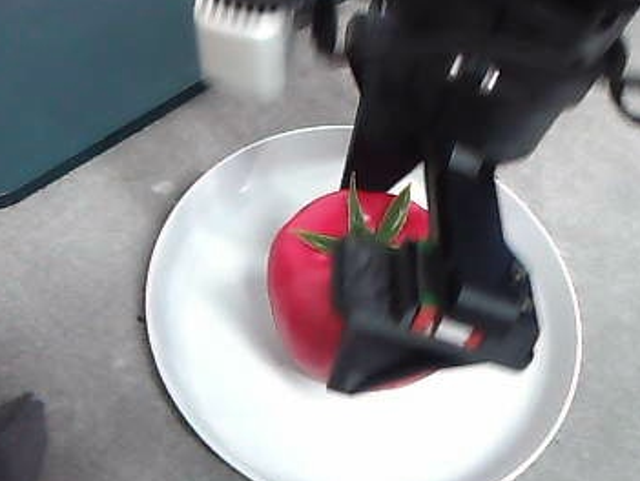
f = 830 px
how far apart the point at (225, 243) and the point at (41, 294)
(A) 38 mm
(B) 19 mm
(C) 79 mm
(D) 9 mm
C
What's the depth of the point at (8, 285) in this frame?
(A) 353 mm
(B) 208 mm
A
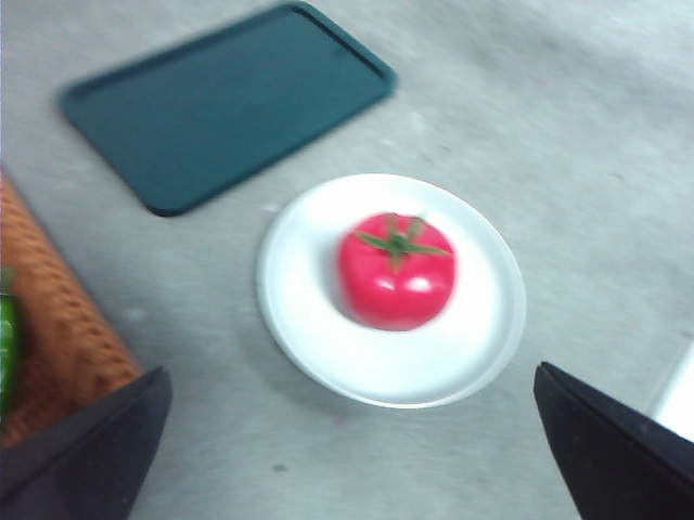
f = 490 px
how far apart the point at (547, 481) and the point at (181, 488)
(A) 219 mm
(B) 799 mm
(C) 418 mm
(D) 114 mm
A
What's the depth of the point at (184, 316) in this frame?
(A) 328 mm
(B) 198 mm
A
